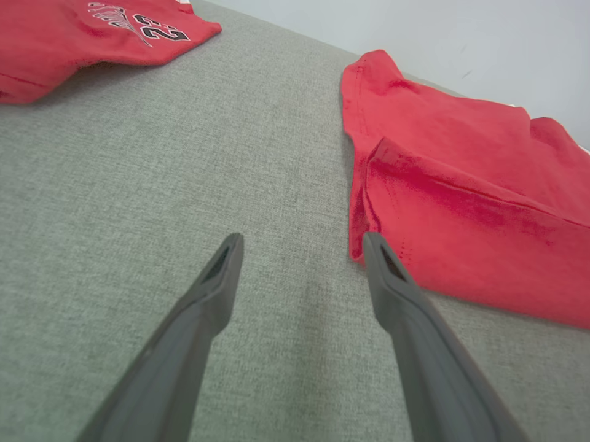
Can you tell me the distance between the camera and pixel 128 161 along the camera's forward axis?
14.1 cm

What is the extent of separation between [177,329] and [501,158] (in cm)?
24.3

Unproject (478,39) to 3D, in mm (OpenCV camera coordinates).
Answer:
(315, -313, 493)

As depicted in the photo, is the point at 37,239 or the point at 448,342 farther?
the point at 37,239

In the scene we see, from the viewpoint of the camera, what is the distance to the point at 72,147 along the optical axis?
0.450 feet

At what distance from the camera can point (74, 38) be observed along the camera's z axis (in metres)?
0.14

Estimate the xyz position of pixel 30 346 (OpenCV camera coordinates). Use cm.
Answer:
(-8.7, 4.2, 9.7)

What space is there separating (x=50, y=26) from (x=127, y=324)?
145 mm

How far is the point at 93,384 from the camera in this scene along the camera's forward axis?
9.7 centimetres

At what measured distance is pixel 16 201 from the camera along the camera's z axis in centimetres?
11.7

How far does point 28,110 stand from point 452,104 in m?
0.31

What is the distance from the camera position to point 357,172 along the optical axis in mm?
169

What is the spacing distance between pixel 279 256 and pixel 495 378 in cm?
11.1

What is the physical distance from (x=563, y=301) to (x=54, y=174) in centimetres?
25.8

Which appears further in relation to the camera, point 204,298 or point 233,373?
point 233,373

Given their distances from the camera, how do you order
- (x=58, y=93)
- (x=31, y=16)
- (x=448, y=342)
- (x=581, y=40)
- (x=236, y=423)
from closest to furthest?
1. (x=448, y=342)
2. (x=236, y=423)
3. (x=31, y=16)
4. (x=58, y=93)
5. (x=581, y=40)

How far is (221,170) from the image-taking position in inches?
6.03

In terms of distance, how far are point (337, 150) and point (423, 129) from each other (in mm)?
89

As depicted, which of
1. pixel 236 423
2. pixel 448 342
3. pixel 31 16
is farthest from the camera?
pixel 31 16

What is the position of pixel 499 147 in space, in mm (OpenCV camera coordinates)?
(156, -56, 223)

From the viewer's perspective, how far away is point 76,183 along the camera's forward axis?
128mm

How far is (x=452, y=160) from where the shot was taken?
21.5 cm
